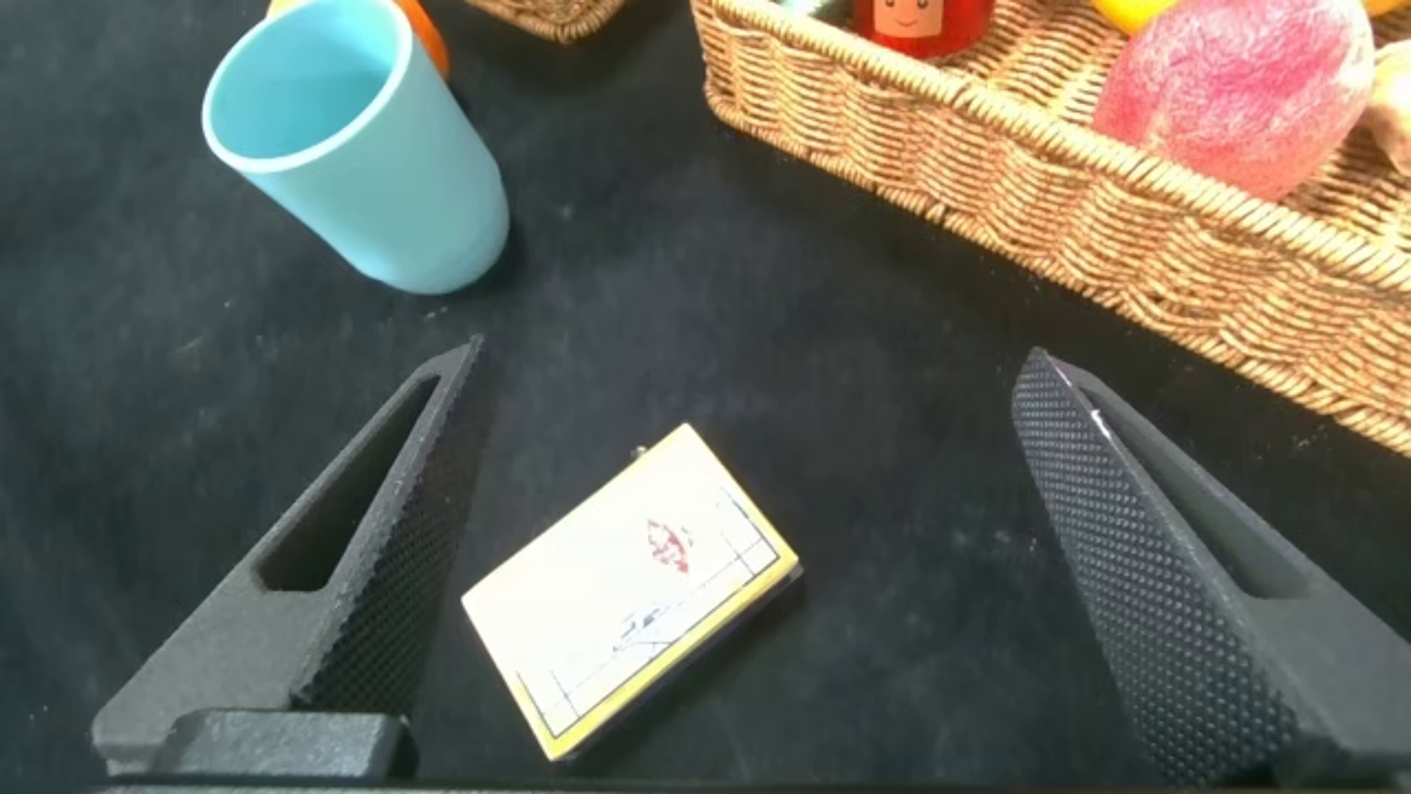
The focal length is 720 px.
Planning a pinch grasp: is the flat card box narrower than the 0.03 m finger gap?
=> no
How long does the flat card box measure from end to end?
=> That's around 0.097 m.
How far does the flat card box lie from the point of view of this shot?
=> It's 0.230 m away.
